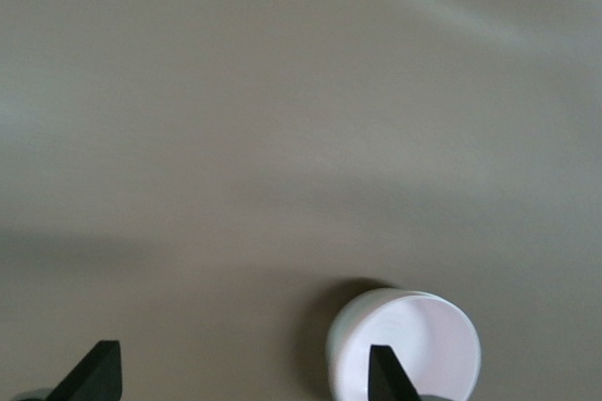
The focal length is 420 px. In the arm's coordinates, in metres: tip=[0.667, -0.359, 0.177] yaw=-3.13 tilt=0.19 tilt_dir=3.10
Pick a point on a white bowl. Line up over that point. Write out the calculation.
White bowl: pixel (431, 335)
Spot straight below the gripper: (219, 268)
Error right in the picture ≈ 0.170 m
Error up in the picture ≈ -0.062 m
Picture right, in the arm's axes = (cos(yaw), sin(yaw)) = (cos(-3.13), sin(-3.13)) = (-1.000, -0.012)
Picture up, in the arm's axes = (-sin(yaw), cos(yaw)) = (0.012, -1.000)
Move = error right × picture right + error up × picture up = 0.170 × (-1.000, -0.012) + (-0.062) × (0.012, -1.000) = (-0.171, 0.060) m
Target = tip + move = (0.667, -0.359) + (-0.171, 0.060) = (0.496, -0.299) m
Length of the move = √((-0.171)² + 0.060²) = 0.181 m
Already lined up (within 0.02 m)? 0.181 ≥ 0.02, so no
